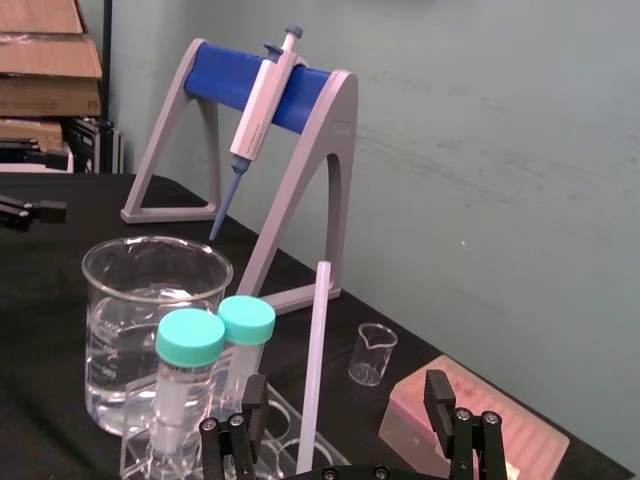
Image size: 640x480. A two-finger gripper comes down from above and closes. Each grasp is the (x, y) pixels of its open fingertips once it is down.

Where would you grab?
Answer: [[341, 347], [397, 370]]

